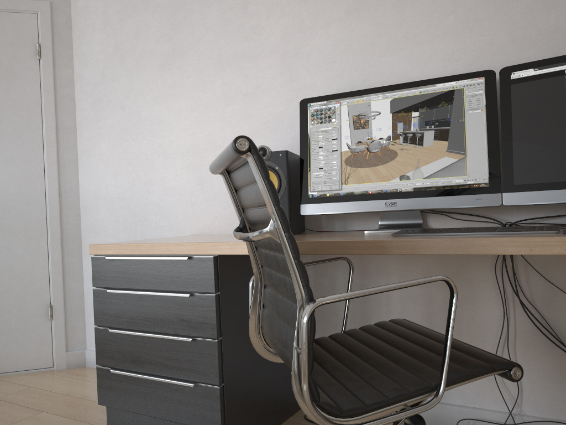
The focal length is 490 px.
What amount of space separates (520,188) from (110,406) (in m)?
1.68

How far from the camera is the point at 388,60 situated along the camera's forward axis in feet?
6.32

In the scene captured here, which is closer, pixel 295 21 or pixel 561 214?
pixel 561 214

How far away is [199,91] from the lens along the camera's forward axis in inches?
94.8

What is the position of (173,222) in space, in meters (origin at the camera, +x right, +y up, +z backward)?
(-0.56, -0.05, -2.51)

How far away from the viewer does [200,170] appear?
2.42 metres

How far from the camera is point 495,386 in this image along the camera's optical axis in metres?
1.75

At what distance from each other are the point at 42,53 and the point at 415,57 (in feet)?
7.05

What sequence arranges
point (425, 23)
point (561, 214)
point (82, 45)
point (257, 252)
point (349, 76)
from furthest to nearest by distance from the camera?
1. point (82, 45)
2. point (349, 76)
3. point (425, 23)
4. point (561, 214)
5. point (257, 252)

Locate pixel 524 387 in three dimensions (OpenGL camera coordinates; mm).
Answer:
(838, -608, -1703)

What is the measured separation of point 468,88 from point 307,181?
66cm

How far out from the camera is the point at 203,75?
94.3 inches

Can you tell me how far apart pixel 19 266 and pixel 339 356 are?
222 centimetres

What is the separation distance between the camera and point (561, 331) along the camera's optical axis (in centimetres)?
164

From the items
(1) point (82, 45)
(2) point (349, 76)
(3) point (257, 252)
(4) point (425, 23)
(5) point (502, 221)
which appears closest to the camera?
(3) point (257, 252)

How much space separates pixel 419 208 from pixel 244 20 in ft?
4.02

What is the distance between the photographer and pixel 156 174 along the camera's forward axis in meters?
2.57

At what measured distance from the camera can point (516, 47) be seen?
169cm

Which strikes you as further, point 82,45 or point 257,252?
point 82,45

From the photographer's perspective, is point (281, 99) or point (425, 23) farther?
point (281, 99)

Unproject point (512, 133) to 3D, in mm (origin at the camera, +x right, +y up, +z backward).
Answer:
(747, 258, -1597)

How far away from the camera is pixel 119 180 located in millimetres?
2707

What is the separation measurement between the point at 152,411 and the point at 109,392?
23cm
